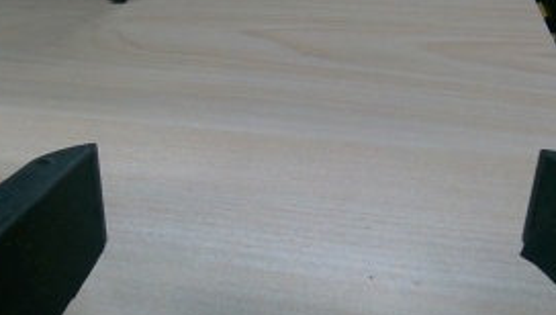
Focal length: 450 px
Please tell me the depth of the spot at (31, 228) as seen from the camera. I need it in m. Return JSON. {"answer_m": 0.065}
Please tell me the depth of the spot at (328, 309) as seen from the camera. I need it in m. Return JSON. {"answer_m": 0.153}
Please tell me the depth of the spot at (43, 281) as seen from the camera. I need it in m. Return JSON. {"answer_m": 0.069}
